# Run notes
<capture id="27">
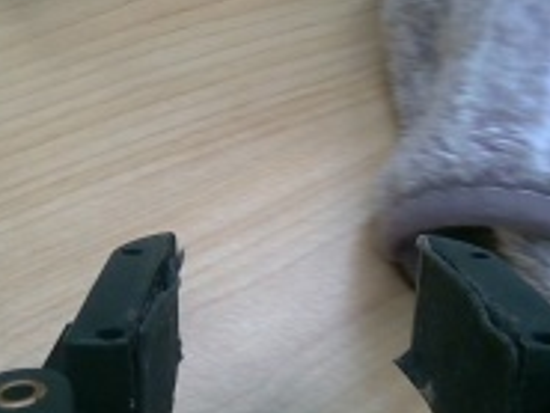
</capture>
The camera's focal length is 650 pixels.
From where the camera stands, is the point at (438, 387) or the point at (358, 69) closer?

the point at (438, 387)

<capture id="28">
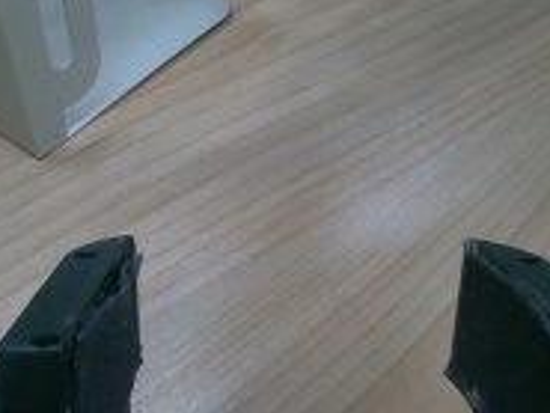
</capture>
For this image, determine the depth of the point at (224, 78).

18.9 cm

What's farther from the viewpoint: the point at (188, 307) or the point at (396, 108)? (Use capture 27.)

the point at (396, 108)

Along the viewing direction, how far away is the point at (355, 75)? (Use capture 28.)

19.5 cm

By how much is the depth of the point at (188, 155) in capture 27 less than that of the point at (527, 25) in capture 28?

5.1 cm

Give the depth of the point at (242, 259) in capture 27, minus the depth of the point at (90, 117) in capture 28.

-2.5 cm

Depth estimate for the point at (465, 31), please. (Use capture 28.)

21.5 cm

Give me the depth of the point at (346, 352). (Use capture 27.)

13.5 cm

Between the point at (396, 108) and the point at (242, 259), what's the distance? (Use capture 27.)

7.2 cm

